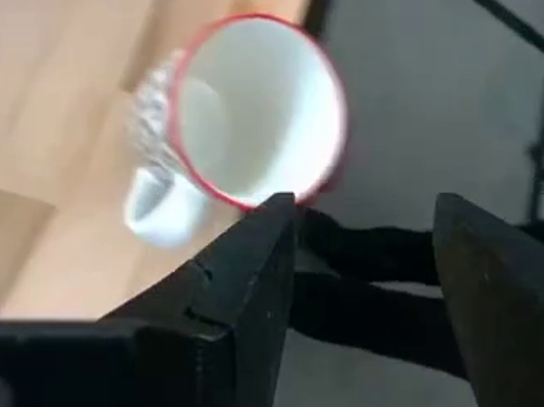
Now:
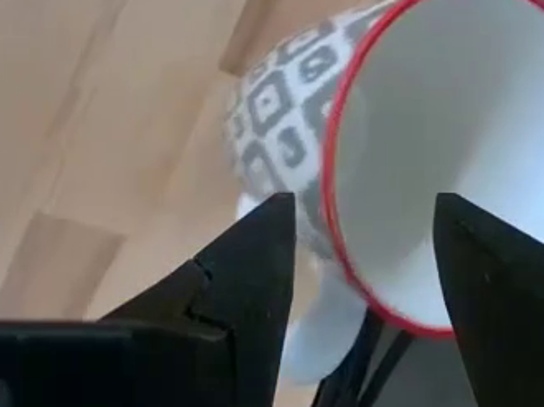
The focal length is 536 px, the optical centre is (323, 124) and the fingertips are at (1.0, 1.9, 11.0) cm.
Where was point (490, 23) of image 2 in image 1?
[267, 46]
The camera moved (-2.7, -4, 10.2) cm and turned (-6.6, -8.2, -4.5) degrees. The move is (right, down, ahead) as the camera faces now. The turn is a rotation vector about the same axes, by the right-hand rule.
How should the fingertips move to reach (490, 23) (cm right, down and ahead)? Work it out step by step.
In image 1: (267, 46)
Lens distortion: small
Corrected for the turn = (267, 46) rotated by (6.6, 8.2, 4.5) degrees = (352, -19)
Parallax in x = 352 - 490 = -138 px
Pixels from centre = 352 - 323 = 29 px
Depth = (focal length · move right - pixels from centre · move ahead) / parallax = (536 · (-2.7) - 29 · 10.2) / (-138) = (-1447.2 - 295.8) / (-138) = -1743 / (-138) = 12.6 cm
Right of the camera = (x - centre x) · depth / focal length = (490 - 323) · 12.6 / 536 = 3.9 cm
Down from the camera = (y - centre y) · depth / focal length = (23 - 124) · 12.6 / 536 = -2.4 cm
From the fingertips = (right, down, depth) - fingertips = (3.9, -2.4, 12.6) - (1.0, 1.9, 11.0) = (2.9, -4.3, 1.6) cm
Between the fingers? no
